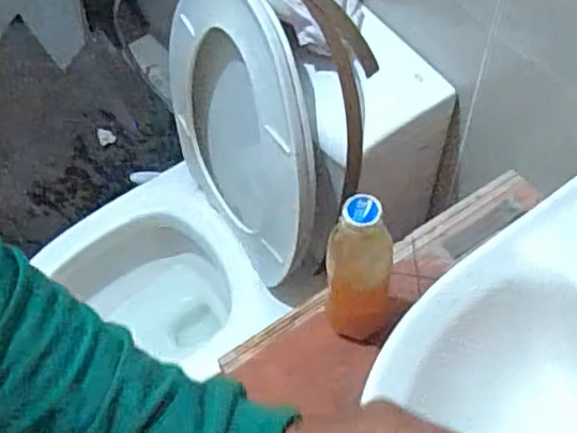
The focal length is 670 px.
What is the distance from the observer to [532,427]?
631 millimetres

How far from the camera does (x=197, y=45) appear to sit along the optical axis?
2.902 ft

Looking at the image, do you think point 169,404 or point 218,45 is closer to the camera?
point 169,404

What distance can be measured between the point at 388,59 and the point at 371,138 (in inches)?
4.60

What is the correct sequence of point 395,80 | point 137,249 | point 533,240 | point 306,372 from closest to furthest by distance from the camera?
point 533,240, point 306,372, point 395,80, point 137,249

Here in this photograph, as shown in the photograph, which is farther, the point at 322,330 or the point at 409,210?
the point at 409,210

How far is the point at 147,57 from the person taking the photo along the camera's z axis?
65.72 inches

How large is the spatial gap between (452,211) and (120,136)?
2.845 ft

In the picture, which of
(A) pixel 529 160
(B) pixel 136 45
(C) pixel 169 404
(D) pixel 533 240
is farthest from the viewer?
(B) pixel 136 45

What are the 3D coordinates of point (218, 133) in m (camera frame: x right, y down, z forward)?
(-0.102, -0.122, 0.988)

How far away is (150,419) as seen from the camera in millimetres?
357

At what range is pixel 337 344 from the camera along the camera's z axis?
65.8 centimetres

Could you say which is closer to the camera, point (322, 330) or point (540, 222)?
point (540, 222)

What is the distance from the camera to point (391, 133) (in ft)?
2.46

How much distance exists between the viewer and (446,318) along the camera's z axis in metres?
0.58

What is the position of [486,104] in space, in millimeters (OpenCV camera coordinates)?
(237, -134, 813)

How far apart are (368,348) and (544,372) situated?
0.526 feet

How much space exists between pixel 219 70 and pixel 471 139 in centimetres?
33.9

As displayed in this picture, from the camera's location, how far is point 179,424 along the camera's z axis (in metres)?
0.36

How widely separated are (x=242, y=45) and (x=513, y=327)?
447 millimetres

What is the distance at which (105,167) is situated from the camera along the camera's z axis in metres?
1.37

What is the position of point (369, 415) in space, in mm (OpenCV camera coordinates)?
(44, 107, 366)

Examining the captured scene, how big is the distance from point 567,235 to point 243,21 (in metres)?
0.42
